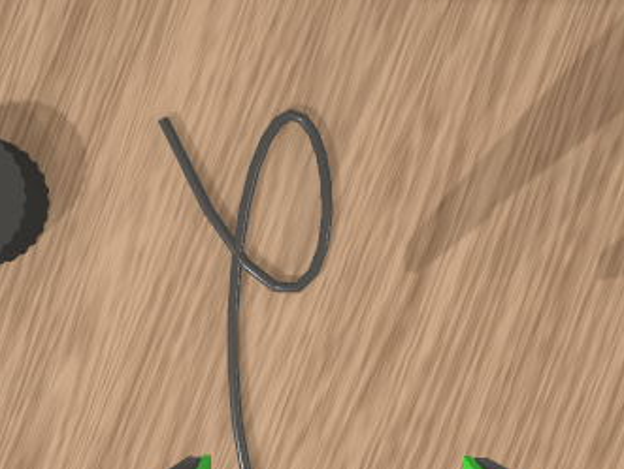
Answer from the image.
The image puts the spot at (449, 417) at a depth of twenty centimetres.
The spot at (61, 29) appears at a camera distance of twenty-two centimetres.
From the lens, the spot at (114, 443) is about twenty centimetres away.
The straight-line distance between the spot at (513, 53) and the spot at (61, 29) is eighteen centimetres.
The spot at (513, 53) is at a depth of twenty-one centimetres.
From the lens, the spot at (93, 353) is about twenty-one centimetres away.
